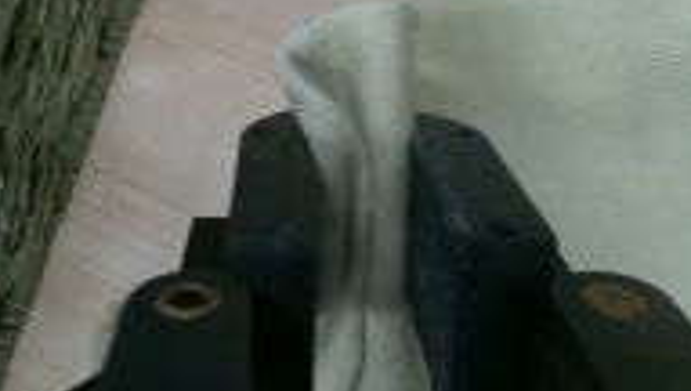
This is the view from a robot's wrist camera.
Input: From where this photo was taken, how far away is the pale green cloth seen at (627, 146) (centimetres)? Leave out the unit.
Output: 11.6
Input: Tell which is farther away: the point at (584, 128) or the point at (244, 99).
Output: point at (244, 99)
Input: Work out how far the point at (48, 309) is from the camera's viewpoint. In centimetres, please. Leave out the unit.
Output: 15.8
Input: In this picture, how far from the camera is the point at (142, 273) (centimetres)? Leave out the unit.
Output: 15.4
Input: What's the length of the vector from the point at (103, 179) to the point at (584, 128) (centimetres)? Leave out the unit.
Output: 9.0
Input: Let me know whether the point at (446, 23) is farther from the camera than 6.2 centimetres. (Y/N)
Output: Y
